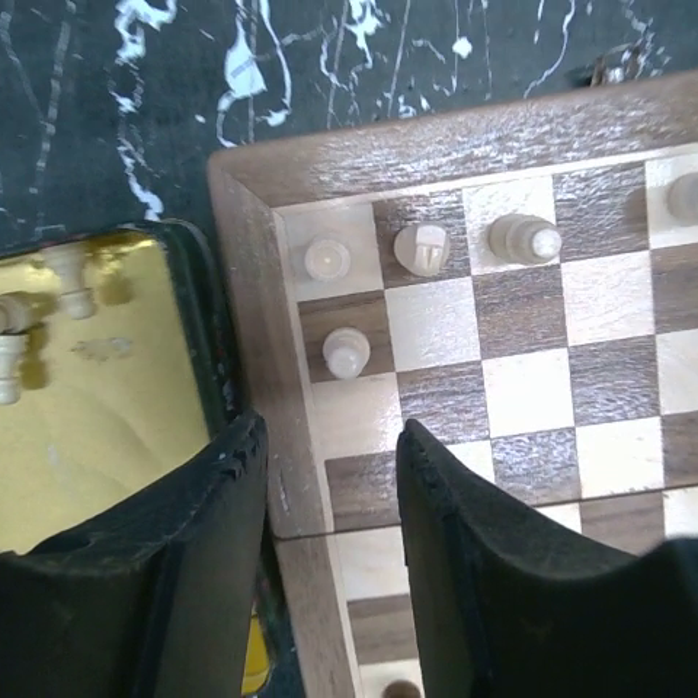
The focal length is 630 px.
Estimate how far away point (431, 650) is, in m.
0.092
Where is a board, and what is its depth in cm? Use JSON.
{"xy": [695, 381], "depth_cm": 22.1}
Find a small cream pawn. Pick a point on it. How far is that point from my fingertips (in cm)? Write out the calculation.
Where the fingertips would meet: pixel (329, 430), depth: about 14.9 cm
Small cream pawn: pixel (66, 255), depth: about 21.7 cm
Forward = object depth - fingertip depth = 21.7 - 14.9 = 6.8 cm
Right of the fingertips: about -9.2 cm
Down from the fingertips: about -5.2 cm
Distance = sqrt(forward^2 + right^2 + down^2) = sqrt(6.8^2 + (-9.2)^2 + (-5.2)^2) = 12.6 cm
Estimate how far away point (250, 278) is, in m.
0.219
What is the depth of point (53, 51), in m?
0.230
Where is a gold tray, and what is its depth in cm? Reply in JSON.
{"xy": [2, 476], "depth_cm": 26.1}
